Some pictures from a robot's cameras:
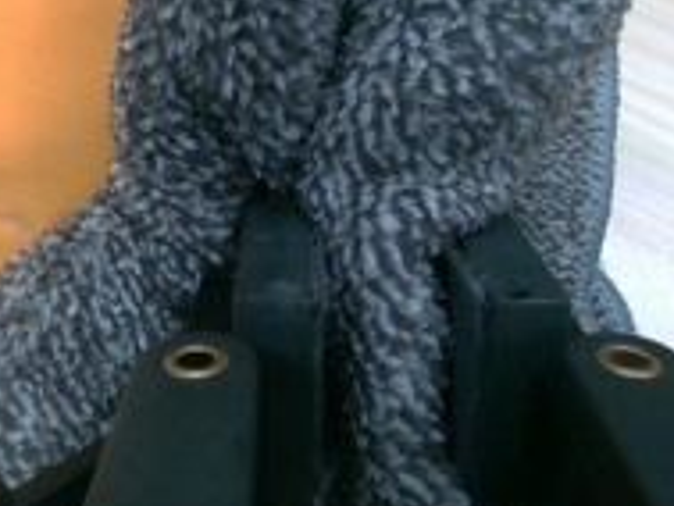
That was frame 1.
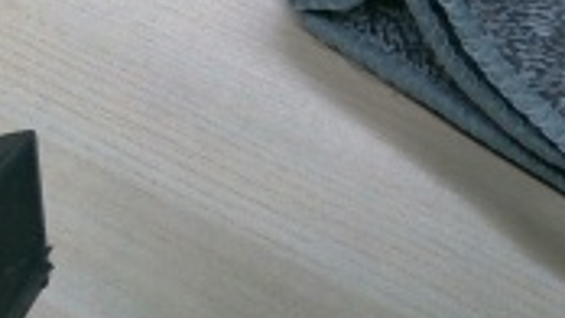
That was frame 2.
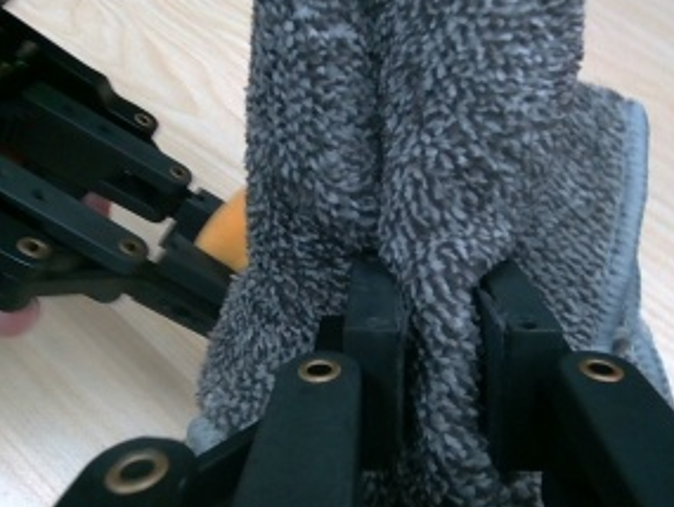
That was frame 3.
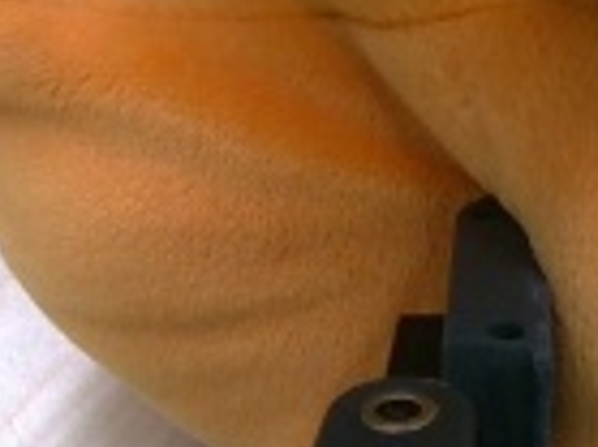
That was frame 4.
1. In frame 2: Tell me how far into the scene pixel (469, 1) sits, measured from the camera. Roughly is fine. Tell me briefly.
The distance from the camera to pixel (469, 1) is 137 millimeters.
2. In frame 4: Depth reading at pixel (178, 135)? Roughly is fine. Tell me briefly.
The camera sees pixel (178, 135) at a depth of 99 millimeters.
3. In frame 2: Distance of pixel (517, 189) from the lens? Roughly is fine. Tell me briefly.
In camera coordinates, pixel (517, 189) has a depth of 153 millimeters.
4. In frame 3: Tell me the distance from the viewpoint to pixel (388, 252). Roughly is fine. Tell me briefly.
Pixel (388, 252) has a depth from the camera of 89 millimeters.
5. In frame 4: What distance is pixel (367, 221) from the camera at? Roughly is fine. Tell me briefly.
Pixel (367, 221) is at a depth of 99 millimeters.
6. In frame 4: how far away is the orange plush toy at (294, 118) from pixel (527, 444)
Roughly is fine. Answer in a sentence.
The direct distance between pixel (527, 444) and the orange plush toy at (294, 118) works out to 42 millimeters.
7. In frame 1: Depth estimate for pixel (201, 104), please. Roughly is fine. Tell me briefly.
From the lens, pixel (201, 104) is about 84 millimeters away.
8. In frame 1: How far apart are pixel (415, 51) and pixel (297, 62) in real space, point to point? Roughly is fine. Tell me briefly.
The straight-line distance between pixel (415, 51) and pixel (297, 62) is 12 millimeters.
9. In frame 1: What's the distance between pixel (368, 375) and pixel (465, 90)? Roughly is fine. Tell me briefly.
Between pixel (368, 375) and pixel (465, 90), the distance is 31 millimeters.
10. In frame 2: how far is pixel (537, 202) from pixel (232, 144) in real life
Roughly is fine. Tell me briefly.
Pixel (232, 144) and pixel (537, 202) sit about 67 millimeters from each other.
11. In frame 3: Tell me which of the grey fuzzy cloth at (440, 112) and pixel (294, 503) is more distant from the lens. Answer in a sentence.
Between the grey fuzzy cloth at (440, 112) and pixel (294, 503), the one lying at greater depth is the grey fuzzy cloth at (440, 112).
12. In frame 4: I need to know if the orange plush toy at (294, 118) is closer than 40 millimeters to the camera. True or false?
False.
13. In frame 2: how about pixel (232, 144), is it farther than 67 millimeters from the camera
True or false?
True.
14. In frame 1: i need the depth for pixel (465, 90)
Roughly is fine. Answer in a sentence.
The distance from the camera to pixel (465, 90) comes out to 78 millimeters.
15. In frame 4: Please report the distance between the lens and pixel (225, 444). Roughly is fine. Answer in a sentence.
From where the picture was taken, pixel (225, 444) is about 122 millimeters away.
